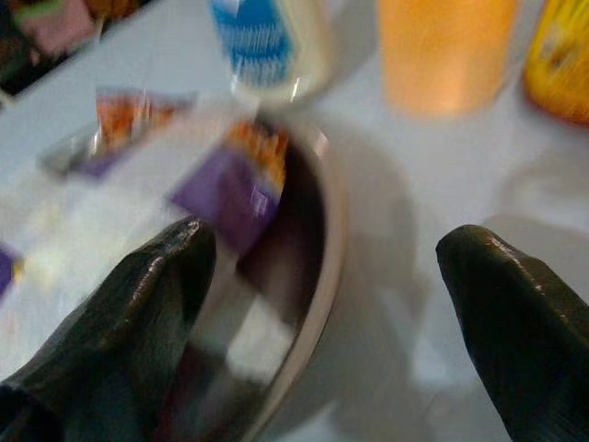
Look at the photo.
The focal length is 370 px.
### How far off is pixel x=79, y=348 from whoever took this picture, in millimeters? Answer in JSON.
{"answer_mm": 56}

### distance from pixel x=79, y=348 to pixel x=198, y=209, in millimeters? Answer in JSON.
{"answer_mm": 59}

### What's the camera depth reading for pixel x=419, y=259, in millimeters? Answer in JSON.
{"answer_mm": 121}

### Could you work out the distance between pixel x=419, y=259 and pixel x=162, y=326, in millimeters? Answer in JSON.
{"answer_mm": 83}

